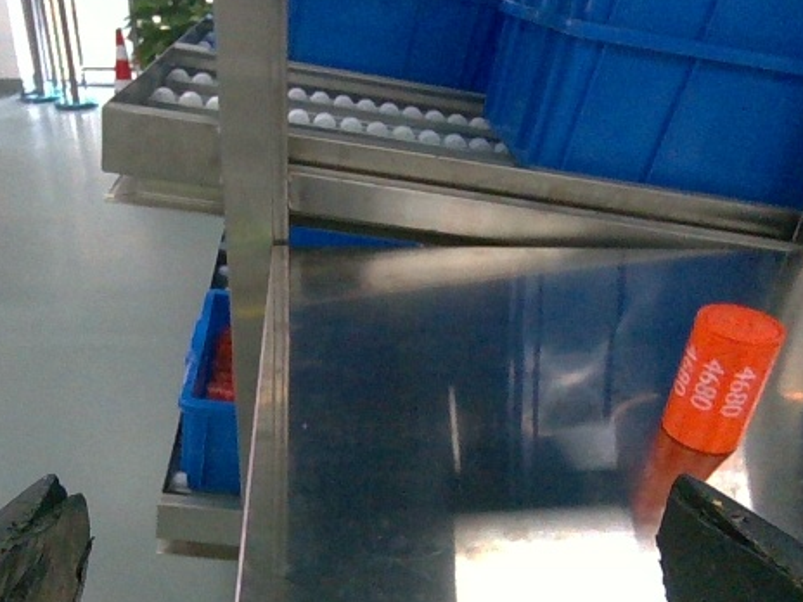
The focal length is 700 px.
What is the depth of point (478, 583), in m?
0.341
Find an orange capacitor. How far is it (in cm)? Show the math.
Position in the image: (734, 345)
Opposite edges: (689, 447), (749, 308)
Span in pixels = sqrt((749 - 689)**2 + (447 - 308)**2) = 151 px
True span ~ 9.4 cm
Distance from the camera = focal length * true span / span in pixels = 700 * 9.4 / 151 = 43.6 cm
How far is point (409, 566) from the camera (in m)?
0.350
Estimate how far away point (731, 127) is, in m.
0.776
